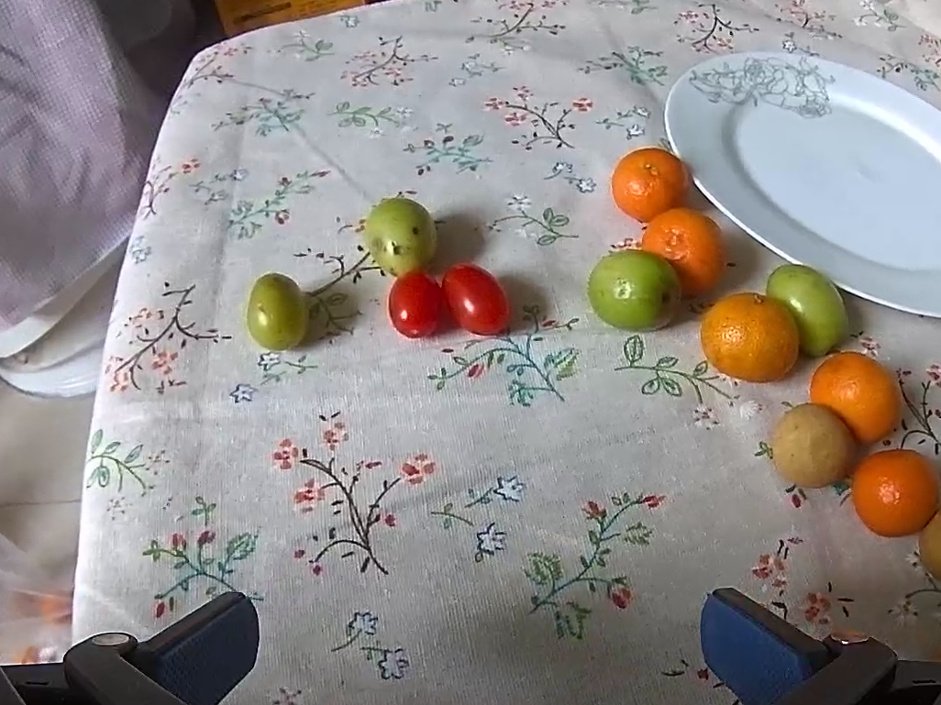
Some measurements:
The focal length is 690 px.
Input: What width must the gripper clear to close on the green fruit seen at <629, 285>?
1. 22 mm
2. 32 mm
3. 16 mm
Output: 2.
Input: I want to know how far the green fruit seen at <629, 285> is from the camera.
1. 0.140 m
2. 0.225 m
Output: 2.
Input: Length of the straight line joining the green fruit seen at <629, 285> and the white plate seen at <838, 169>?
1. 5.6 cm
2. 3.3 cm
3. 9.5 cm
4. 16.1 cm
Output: 4.
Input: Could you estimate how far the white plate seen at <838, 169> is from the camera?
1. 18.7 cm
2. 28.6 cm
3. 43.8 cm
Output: 2.
